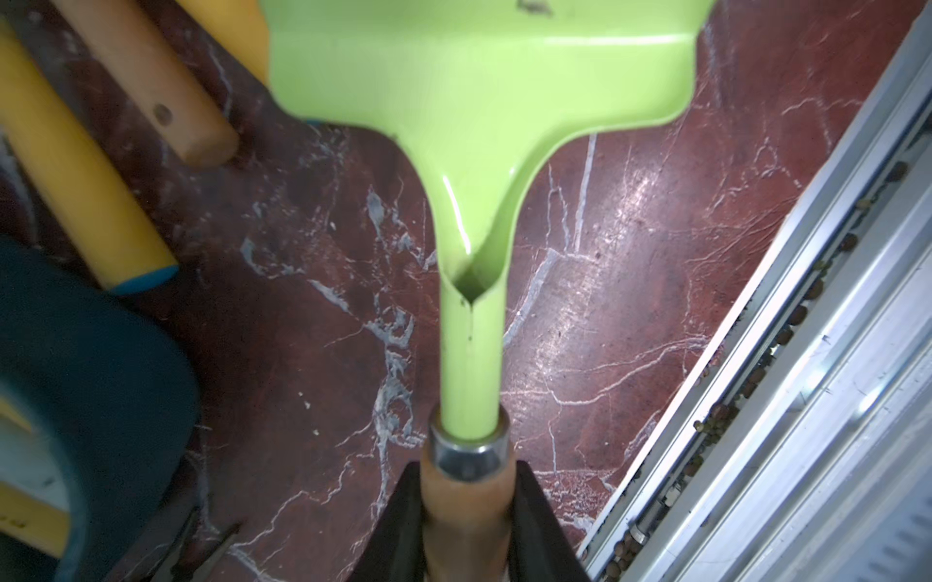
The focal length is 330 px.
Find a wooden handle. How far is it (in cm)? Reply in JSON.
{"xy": [124, 39], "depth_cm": 11.5}
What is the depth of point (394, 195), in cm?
14.7
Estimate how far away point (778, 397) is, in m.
0.165
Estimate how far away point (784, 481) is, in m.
0.174
